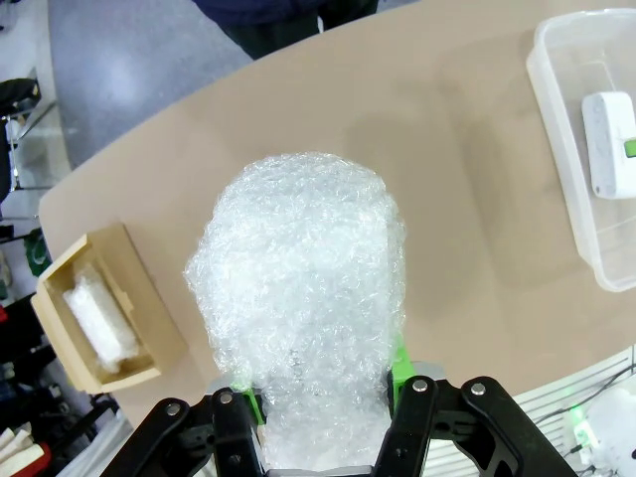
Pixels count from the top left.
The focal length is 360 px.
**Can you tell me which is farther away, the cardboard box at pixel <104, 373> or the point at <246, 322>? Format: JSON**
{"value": "cardboard box at pixel <104, 373>"}

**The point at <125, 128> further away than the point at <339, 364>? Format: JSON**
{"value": true}

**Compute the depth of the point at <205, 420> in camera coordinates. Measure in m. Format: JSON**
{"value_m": 0.099}

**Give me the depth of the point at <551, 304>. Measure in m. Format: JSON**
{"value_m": 0.443}

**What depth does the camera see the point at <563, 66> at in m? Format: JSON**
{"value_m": 0.368}

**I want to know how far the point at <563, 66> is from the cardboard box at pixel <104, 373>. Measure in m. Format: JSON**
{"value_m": 0.892}

